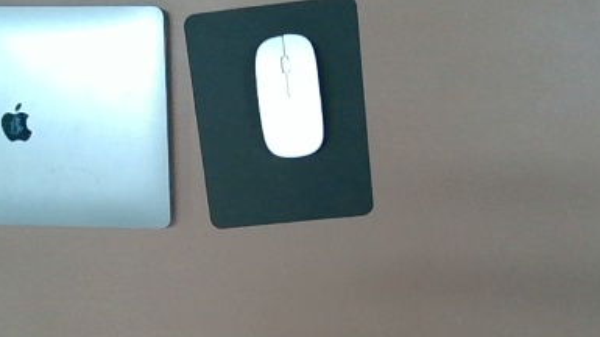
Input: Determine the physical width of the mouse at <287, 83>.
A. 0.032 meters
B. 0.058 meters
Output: B. 0.058 meters
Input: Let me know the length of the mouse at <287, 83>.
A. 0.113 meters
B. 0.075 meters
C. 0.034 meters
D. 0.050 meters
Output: A. 0.113 meters
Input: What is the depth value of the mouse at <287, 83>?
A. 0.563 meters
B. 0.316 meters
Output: A. 0.563 meters
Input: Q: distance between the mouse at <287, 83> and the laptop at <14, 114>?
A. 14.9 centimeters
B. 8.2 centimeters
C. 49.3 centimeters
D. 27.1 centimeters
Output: D. 27.1 centimeters
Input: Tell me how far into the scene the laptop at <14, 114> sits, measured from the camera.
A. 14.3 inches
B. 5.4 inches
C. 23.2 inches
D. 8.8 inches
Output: C. 23.2 inches
